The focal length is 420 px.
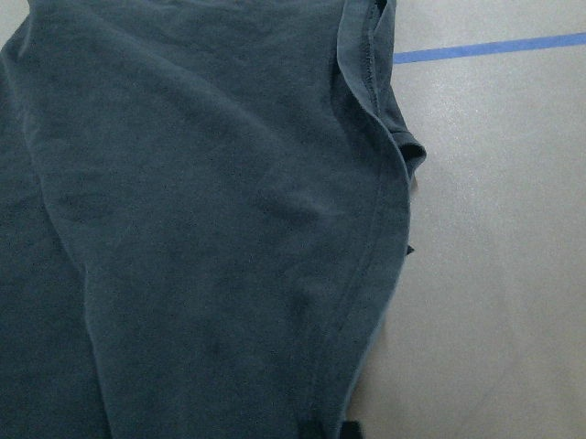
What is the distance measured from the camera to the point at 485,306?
0.226m

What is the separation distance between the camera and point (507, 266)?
0.233m

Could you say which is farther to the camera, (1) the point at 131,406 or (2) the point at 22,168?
(2) the point at 22,168

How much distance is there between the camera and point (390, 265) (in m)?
0.221

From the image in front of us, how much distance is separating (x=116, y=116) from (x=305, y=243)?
0.564ft

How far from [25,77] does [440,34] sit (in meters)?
0.319

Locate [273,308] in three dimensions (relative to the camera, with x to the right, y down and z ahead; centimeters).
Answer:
(-1.1, 4.8, 22.5)

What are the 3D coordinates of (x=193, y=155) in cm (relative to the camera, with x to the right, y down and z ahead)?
(-6.6, -4.2, 28.0)

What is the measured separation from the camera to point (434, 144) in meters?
0.271

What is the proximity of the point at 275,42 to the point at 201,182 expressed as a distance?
0.423ft

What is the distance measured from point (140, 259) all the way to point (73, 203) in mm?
68

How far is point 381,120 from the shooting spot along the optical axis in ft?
0.862

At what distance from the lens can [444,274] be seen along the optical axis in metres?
0.237

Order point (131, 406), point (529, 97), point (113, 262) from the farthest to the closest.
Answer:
point (529, 97)
point (113, 262)
point (131, 406)

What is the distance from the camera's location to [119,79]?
0.317 metres

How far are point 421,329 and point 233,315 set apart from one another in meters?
0.101

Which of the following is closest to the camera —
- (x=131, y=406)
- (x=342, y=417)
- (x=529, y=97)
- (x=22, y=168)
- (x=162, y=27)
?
(x=342, y=417)

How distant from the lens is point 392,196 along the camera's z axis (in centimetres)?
24.0

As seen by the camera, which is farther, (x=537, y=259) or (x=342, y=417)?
(x=537, y=259)

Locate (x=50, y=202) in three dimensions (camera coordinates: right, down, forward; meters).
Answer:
(-0.161, -0.010, 0.279)

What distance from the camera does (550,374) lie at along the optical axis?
208 millimetres

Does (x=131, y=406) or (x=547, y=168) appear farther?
(x=547, y=168)

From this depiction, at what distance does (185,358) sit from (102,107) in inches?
7.73
